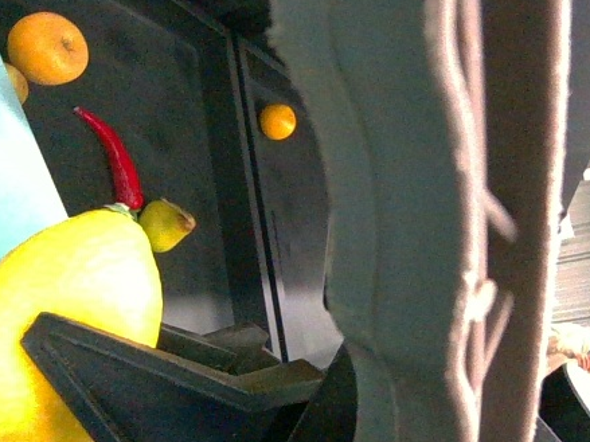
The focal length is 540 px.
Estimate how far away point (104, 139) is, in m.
0.692
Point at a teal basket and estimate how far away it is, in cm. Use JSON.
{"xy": [10, 202], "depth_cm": 22.1}
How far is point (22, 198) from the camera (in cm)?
22.0
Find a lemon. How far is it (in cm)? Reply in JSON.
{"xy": [0, 423], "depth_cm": 11.8}
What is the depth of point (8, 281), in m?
0.125
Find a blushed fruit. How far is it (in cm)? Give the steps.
Location: (46, 46)
Opposite edges: (24, 73), (73, 24)
Apparent span = sqrt((73 - 24)^2 + (73 - 24)^2) = 69 px
True span ≈ 8.1 cm
Depth = focal length * true span / apparent span = 540 * 8.1 / 69 = 63.4 cm
